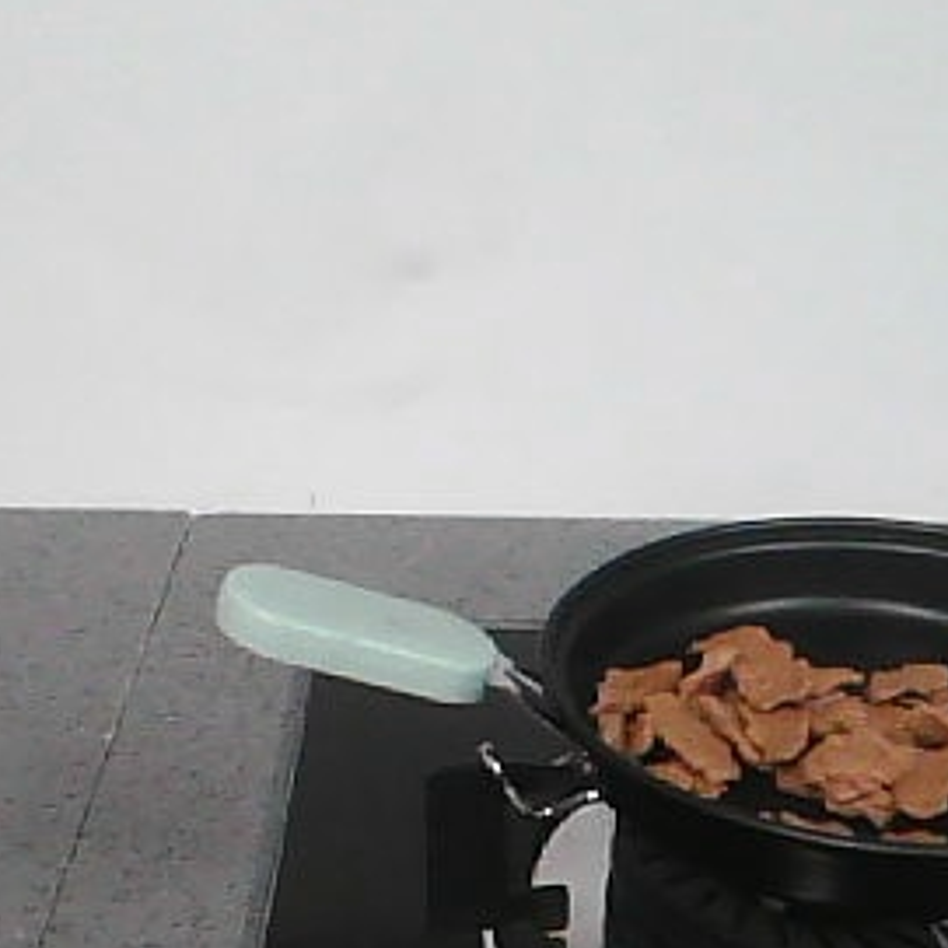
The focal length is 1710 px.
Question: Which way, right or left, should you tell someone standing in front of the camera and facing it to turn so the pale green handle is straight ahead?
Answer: right

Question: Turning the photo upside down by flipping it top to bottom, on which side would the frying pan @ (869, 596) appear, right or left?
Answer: right

